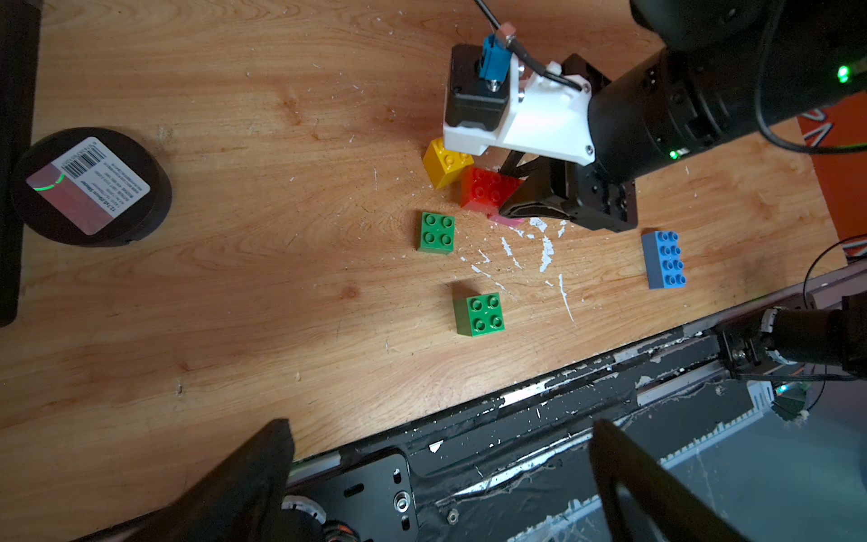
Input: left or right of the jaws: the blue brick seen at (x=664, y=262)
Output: right
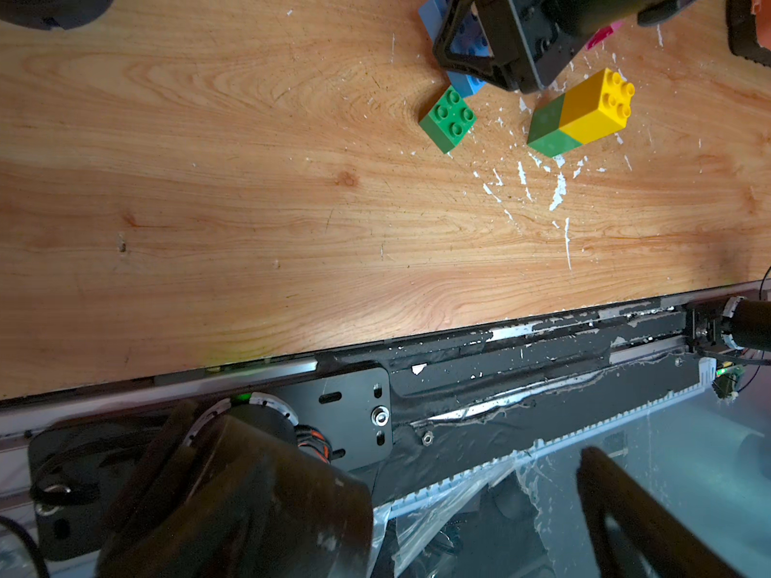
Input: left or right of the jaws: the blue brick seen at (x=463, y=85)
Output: right
